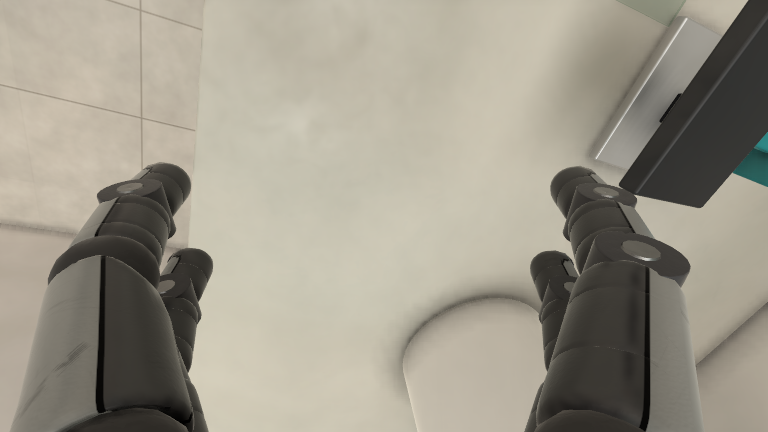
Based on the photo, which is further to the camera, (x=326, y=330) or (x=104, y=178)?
(x=104, y=178)

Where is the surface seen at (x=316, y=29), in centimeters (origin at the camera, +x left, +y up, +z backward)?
(4.5, 12.6, -23.1)

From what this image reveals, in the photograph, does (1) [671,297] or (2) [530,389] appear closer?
(1) [671,297]

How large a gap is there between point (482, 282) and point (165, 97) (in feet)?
3.60

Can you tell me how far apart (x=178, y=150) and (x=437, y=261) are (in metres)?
1.09

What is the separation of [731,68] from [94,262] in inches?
9.55

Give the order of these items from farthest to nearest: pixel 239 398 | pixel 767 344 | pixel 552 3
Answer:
pixel 767 344 > pixel 239 398 > pixel 552 3

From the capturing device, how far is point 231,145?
0.858ft

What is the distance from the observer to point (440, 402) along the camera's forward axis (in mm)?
332

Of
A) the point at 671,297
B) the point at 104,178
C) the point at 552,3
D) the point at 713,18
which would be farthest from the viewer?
the point at 104,178

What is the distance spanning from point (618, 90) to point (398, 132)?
7.57 inches

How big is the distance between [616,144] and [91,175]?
1.42m

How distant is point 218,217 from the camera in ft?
0.95

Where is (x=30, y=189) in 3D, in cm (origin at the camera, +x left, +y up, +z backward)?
(114.2, 8.6, -110.9)

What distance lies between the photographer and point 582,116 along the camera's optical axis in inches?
11.78

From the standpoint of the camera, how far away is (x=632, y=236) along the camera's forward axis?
0.261ft

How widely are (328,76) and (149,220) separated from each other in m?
0.19

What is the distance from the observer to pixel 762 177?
0.716ft

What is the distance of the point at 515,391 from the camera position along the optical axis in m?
0.30

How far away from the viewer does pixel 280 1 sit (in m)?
0.22

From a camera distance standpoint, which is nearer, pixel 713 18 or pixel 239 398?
pixel 713 18

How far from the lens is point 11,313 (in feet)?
3.00

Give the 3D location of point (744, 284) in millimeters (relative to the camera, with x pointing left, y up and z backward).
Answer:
(-501, -95, -477)
